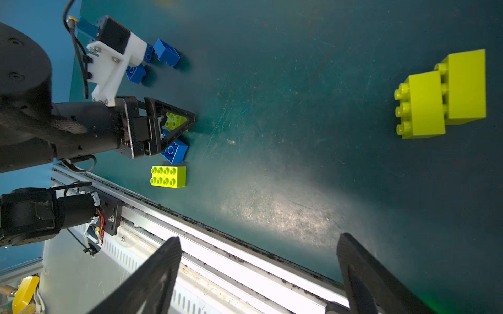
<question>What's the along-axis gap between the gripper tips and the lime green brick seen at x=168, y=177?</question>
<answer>6.9 in.</answer>
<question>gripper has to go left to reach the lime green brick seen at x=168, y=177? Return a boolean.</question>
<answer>True</answer>
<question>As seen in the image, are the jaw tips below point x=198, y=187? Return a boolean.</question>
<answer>True.</answer>
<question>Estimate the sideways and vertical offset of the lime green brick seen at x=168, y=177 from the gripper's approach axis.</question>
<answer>Left 5.2 in; down 3.3 in.</answer>
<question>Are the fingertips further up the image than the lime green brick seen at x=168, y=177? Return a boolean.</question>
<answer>False.</answer>
